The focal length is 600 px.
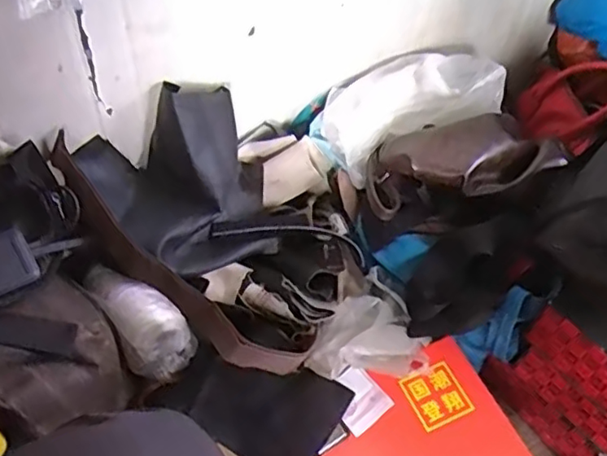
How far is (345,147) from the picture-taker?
72.8 centimetres

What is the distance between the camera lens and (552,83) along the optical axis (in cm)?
85.1

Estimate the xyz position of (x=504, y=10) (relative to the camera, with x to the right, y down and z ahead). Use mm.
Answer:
(271, -292, 815)

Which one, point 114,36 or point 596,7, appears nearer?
point 114,36

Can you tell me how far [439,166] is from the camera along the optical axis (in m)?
0.655

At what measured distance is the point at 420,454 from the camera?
24.92 inches

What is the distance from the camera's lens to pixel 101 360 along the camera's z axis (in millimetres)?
591

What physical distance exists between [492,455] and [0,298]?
51.7 centimetres

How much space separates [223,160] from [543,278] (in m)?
0.386

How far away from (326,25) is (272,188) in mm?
205

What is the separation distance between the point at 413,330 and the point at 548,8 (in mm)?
499

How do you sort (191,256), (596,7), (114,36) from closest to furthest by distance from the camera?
(114,36), (191,256), (596,7)

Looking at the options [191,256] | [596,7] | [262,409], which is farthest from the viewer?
[596,7]

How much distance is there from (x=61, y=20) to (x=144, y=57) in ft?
0.384

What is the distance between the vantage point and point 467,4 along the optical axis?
0.774 m

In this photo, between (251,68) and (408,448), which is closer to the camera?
(408,448)

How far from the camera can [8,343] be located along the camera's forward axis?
1.805ft

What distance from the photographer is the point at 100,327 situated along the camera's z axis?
608mm

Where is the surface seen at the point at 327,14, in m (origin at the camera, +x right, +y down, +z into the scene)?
(0.027, -0.244, 0.688)

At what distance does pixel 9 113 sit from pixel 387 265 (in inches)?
18.27

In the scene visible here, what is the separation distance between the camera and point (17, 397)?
0.566m

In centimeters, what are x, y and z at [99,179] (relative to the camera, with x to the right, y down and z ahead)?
(-24.4, -5.8, 71.7)

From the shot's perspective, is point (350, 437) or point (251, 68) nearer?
point (350, 437)
